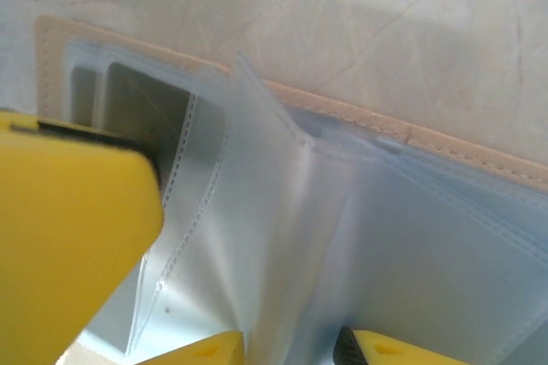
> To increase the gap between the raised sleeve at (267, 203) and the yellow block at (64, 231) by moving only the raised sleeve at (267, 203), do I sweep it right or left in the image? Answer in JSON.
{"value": "right"}
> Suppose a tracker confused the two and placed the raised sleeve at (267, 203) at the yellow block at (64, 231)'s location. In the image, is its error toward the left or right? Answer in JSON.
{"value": "left"}
